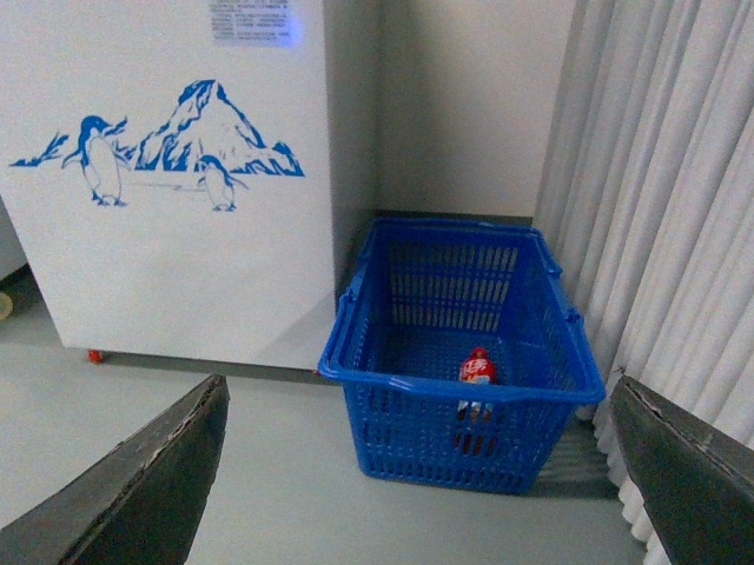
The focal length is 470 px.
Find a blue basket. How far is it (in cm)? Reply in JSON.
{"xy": [401, 437], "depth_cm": 66.2}
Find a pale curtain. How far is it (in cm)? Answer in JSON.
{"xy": [672, 212], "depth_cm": 54.0}
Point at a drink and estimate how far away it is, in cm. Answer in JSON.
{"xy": [474, 371], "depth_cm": 81.8}
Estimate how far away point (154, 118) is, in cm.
61.8
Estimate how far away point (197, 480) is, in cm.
8.7
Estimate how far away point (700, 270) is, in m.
0.493
